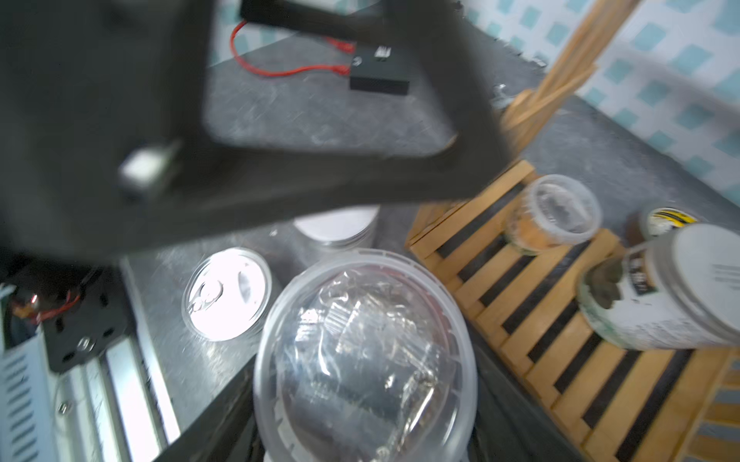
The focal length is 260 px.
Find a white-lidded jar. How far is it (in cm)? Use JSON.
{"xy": [659, 297], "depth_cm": 20.2}
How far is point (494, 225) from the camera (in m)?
0.323
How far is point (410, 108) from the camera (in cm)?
43.1
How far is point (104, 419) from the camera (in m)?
0.236
